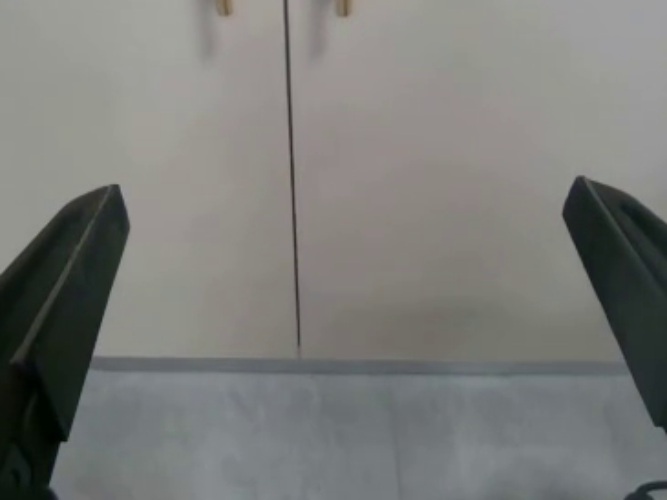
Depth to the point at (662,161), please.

469 millimetres from the camera.

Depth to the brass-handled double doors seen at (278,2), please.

363 millimetres from the camera.

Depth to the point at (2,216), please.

482 millimetres from the camera.

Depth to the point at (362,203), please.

482 millimetres from the camera.

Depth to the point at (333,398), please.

720 millimetres from the camera.

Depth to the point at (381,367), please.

732 millimetres from the camera.

